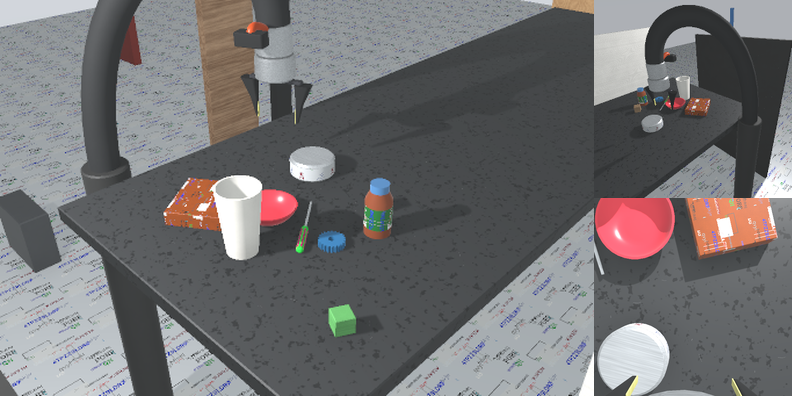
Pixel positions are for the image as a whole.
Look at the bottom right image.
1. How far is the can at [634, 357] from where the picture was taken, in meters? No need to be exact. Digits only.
0.22
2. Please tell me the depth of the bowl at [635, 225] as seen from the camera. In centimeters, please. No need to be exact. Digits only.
25
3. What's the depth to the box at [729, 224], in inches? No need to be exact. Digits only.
9
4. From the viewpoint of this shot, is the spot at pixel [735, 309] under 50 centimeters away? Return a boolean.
true
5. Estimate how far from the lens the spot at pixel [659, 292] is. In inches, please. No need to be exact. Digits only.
10
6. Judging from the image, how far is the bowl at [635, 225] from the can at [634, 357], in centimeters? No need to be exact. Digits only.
17
